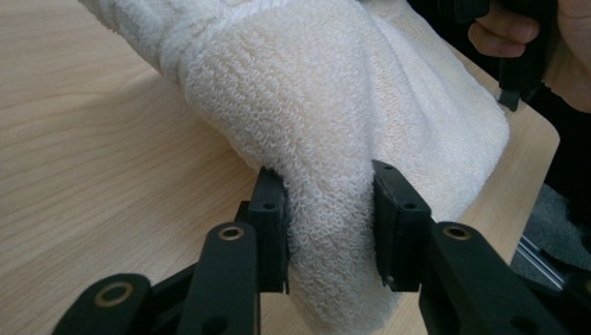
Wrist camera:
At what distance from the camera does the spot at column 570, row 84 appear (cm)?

19.7 cm

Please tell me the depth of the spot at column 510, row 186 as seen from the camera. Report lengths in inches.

9.9 in

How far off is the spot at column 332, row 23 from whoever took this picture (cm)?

10.0 cm

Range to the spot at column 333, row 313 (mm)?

84 mm

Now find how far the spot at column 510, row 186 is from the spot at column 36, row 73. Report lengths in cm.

34.8 cm

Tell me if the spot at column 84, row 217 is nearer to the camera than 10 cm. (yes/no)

no

